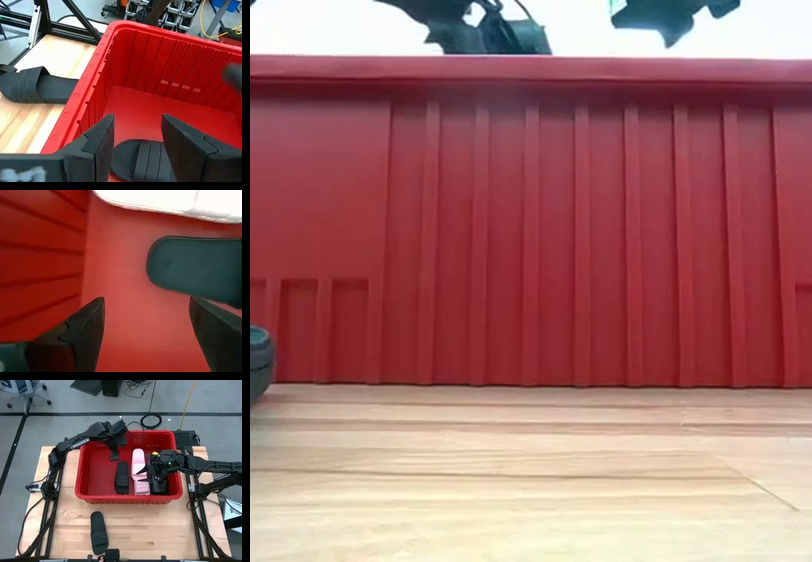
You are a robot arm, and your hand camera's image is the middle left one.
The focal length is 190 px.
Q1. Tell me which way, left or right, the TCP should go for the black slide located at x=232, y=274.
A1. Right.

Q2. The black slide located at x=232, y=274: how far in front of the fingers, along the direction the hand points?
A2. 11.6 cm.

